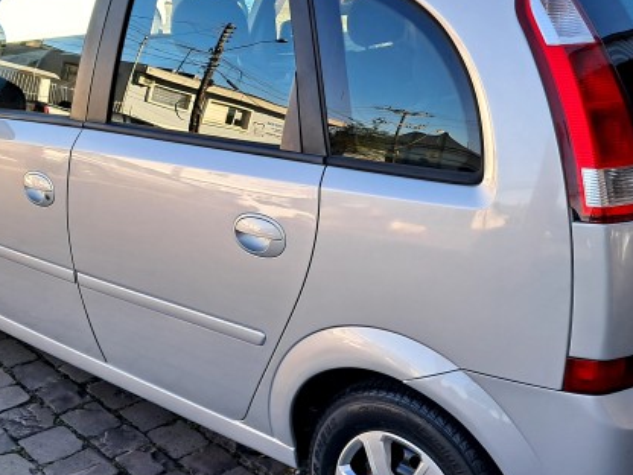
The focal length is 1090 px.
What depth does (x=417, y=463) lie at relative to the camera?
288 cm

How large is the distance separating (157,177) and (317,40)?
70 cm

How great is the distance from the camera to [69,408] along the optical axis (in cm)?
441

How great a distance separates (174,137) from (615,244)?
59.3 inches

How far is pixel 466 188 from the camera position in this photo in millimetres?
2612

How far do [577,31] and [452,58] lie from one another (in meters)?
0.31

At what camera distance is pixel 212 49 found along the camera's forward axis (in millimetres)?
3317

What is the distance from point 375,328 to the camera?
2823 mm

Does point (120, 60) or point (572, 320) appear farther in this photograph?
point (120, 60)

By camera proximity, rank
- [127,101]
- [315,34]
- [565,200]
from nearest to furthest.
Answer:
[565,200]
[315,34]
[127,101]

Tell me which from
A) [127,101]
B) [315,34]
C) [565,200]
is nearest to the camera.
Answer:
[565,200]

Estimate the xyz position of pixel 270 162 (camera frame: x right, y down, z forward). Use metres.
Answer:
(-0.13, -0.21, 3.07)

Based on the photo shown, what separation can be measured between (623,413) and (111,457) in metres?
2.17

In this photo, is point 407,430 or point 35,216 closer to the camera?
point 407,430

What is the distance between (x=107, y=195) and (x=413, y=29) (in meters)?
1.26

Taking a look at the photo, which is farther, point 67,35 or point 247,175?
point 67,35

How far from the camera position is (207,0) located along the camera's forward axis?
11.0ft

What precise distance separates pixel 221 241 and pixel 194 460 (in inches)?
46.3

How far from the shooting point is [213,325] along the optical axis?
3.29 meters

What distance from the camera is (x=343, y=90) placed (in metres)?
2.93

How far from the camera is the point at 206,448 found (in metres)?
4.09

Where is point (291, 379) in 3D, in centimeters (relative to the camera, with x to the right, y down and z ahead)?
(-7, 41, 310)

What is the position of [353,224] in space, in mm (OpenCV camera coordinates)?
(97, -33, 2822)
